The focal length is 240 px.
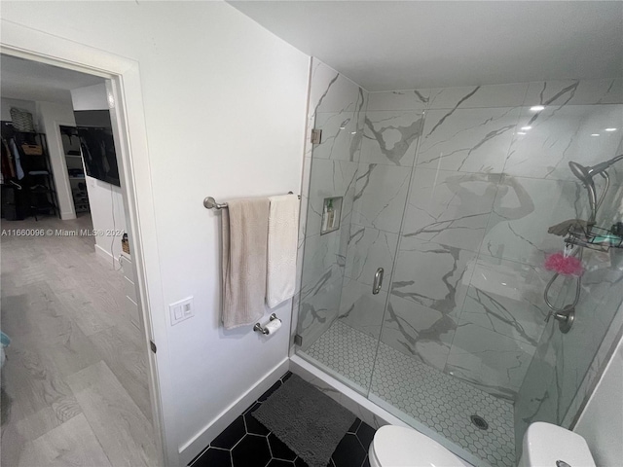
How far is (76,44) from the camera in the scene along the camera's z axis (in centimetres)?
69

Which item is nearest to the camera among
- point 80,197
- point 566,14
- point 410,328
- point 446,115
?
point 566,14

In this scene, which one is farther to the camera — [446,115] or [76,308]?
[76,308]

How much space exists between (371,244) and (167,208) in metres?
1.79

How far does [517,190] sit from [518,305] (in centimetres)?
83

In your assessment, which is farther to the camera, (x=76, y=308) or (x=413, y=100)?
(x=76, y=308)

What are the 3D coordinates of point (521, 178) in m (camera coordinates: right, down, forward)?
(1.40, -0.37, 1.63)

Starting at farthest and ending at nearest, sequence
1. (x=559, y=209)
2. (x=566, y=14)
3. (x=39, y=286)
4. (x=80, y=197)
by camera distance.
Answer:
(x=80, y=197)
(x=39, y=286)
(x=559, y=209)
(x=566, y=14)

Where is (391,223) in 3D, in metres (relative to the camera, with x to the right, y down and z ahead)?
(0.73, -0.09, 2.21)

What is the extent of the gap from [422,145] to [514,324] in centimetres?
152

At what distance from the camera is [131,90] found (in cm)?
81

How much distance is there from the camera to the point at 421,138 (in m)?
1.96

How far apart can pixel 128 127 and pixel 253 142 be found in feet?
1.84

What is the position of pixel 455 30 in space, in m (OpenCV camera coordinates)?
(0.61, -0.86, 1.04)

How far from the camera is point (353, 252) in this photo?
2471 mm

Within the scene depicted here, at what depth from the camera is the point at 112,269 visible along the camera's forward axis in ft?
11.1

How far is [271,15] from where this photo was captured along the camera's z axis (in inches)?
40.8

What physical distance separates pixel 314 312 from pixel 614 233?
77.9 inches

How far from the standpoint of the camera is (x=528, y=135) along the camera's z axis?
62.3 inches

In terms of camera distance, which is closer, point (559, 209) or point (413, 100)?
point (559, 209)

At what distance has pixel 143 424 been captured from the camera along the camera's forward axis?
1.58 metres

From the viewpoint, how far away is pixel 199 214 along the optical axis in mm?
1128

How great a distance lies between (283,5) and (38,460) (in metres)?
2.61
